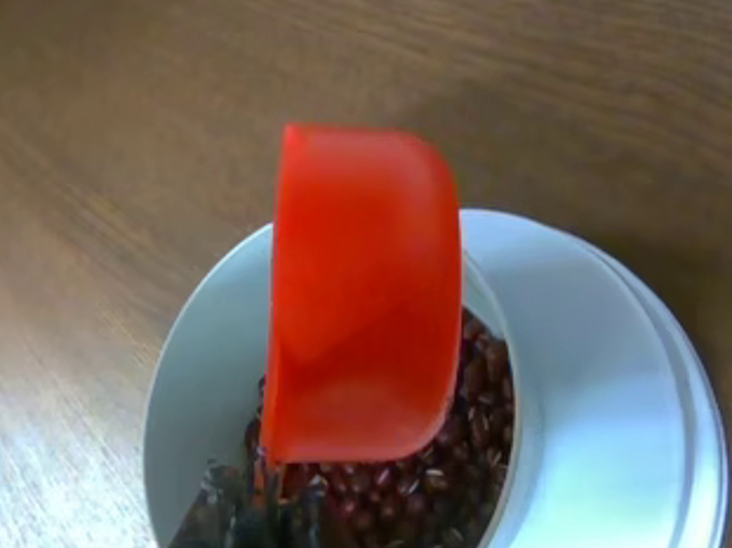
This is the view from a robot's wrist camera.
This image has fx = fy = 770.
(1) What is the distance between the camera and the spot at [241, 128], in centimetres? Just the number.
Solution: 38.9
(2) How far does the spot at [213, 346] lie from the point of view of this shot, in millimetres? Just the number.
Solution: 247
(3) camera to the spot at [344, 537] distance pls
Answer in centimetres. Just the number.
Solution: 7.6
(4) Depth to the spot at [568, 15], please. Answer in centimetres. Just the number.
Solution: 30.9
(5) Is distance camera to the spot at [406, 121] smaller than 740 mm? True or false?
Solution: True
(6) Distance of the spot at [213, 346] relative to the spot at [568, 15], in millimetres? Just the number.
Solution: 192
